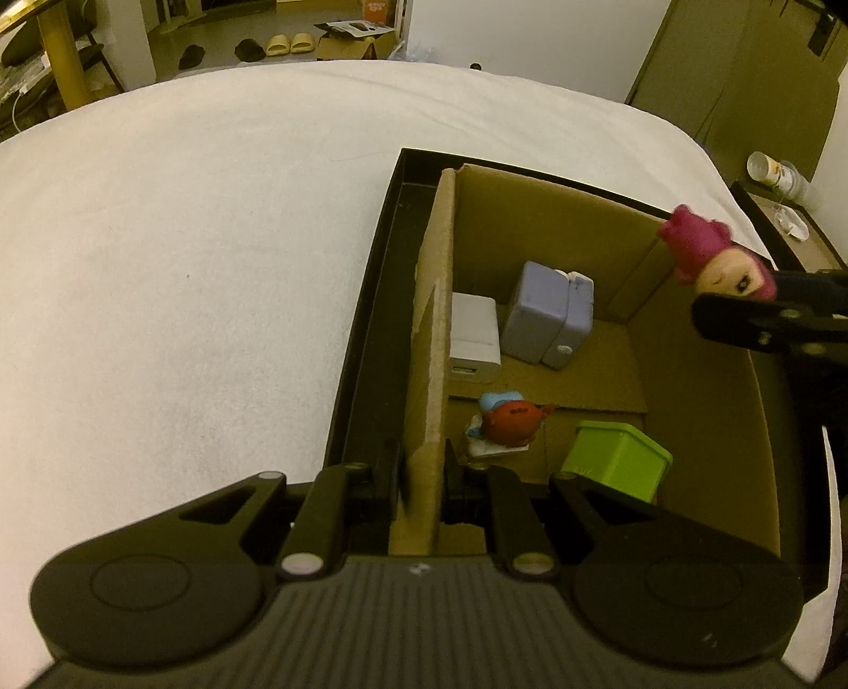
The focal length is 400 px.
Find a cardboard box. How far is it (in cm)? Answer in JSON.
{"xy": [705, 403], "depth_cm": 17.0}
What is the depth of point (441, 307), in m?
0.13
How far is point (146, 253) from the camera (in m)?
0.25
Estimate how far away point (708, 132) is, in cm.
51.1
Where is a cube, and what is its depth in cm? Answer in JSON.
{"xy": [618, 467], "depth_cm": 15.1}
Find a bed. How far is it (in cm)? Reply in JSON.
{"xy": [186, 254], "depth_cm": 25.3}
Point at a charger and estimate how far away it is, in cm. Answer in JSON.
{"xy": [475, 339], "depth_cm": 20.9}
